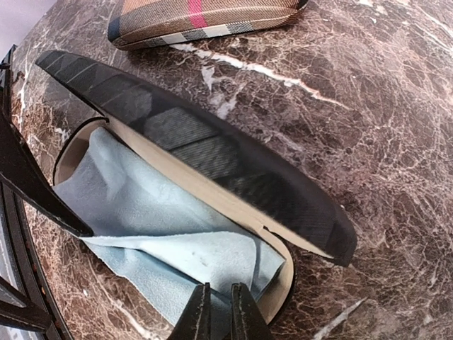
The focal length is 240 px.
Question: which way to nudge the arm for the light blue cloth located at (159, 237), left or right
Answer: Left.

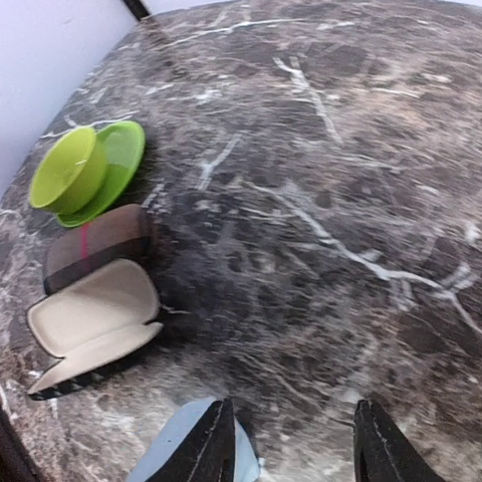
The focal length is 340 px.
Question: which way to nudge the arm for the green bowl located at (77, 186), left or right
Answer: Left.

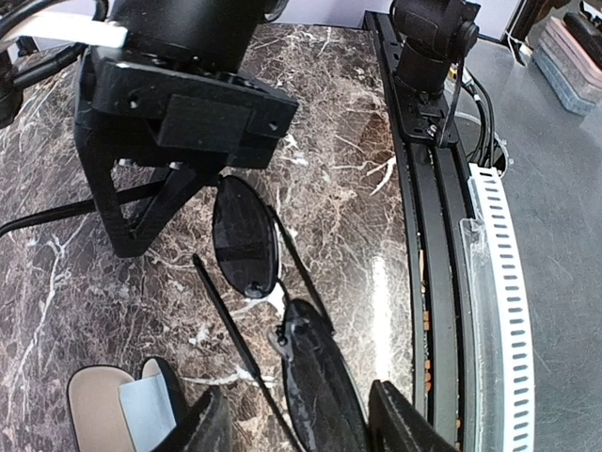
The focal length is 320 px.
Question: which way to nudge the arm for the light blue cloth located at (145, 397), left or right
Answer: Left.

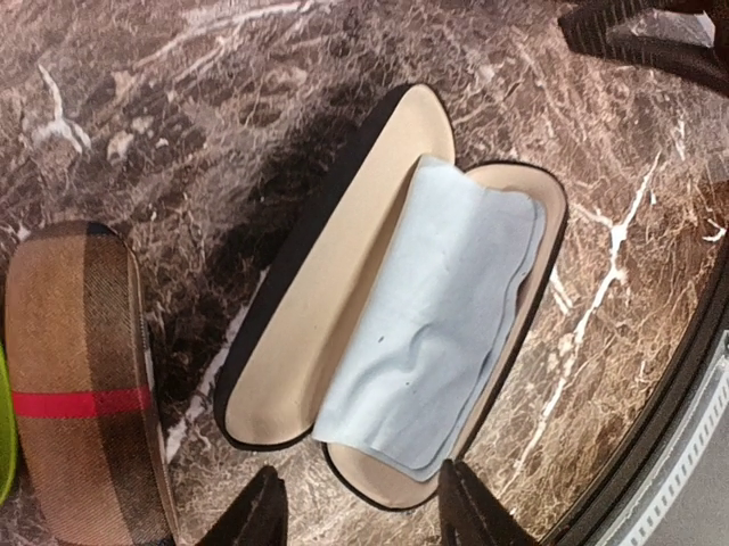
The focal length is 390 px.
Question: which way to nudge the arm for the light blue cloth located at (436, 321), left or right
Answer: Right.

